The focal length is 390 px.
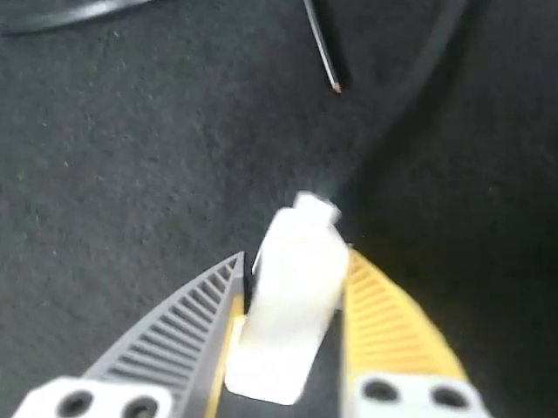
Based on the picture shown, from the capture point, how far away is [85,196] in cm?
18.1

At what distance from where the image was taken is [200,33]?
15.5cm

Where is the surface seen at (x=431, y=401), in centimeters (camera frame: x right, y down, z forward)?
(2.9, 3.6, 7.4)

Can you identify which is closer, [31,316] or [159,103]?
[159,103]

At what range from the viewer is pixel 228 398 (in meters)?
0.162

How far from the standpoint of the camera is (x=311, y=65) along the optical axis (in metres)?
0.140

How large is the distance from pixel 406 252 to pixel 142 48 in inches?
5.25

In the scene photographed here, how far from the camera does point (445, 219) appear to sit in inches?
5.06

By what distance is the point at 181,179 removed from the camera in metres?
0.163

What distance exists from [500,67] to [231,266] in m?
0.102

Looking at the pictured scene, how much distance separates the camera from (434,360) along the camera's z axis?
0.280 feet

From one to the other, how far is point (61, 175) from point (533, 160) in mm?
190

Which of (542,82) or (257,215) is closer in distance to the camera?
(542,82)

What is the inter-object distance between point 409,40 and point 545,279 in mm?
86

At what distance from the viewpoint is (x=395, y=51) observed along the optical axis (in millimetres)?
130

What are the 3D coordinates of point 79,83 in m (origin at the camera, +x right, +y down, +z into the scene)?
(-0.089, -0.057, 0.179)

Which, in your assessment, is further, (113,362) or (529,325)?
(529,325)

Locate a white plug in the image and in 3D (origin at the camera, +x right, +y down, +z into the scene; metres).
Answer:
(292, 300), at (0.004, 0.027, 0.113)
